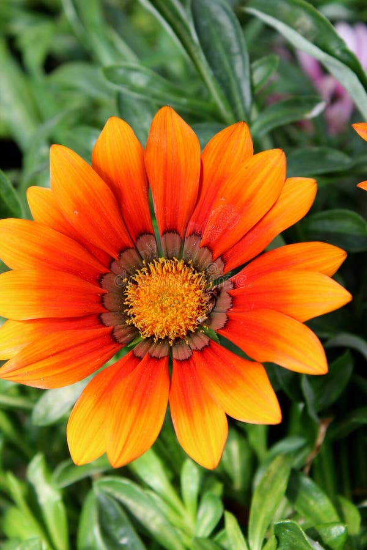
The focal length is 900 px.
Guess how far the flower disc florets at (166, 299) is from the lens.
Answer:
approximately 22.5 cm
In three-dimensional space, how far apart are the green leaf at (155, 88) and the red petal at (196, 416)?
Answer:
approximately 9.2 cm
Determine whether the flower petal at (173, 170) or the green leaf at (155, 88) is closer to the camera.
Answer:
the flower petal
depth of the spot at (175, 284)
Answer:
approximately 22.6 cm
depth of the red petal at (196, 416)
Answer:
approximately 19.0 cm
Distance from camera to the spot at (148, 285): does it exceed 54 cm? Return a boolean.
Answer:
false
